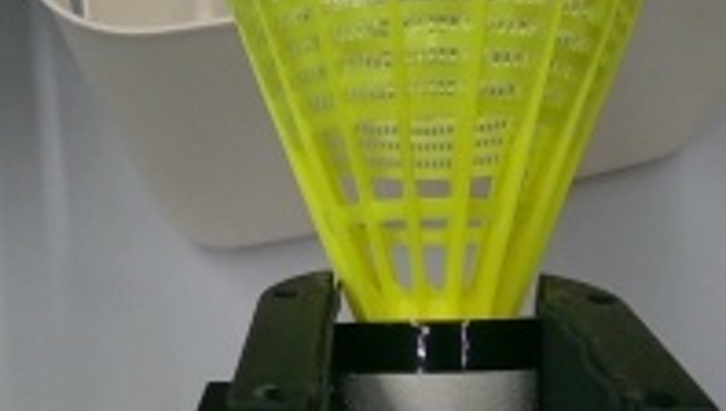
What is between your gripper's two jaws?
A shuttlecock
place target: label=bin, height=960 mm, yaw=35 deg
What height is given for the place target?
The height given for the place target is 960 mm.
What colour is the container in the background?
Off-white
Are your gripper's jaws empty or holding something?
My gripper's jaws are holding something.
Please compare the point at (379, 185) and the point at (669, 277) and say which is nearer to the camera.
point at (379, 185)
